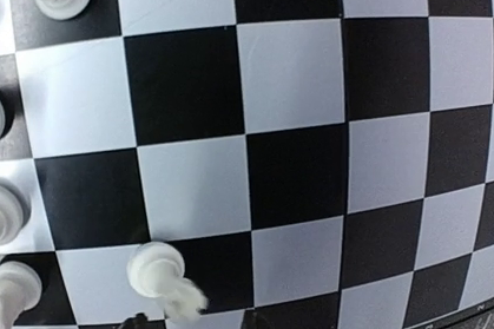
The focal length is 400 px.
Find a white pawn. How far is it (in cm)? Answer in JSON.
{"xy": [160, 278], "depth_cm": 11.5}
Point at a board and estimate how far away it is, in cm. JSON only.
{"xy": [300, 81], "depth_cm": 11.4}
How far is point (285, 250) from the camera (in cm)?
12.6
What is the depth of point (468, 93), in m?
0.120
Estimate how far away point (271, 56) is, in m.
0.112
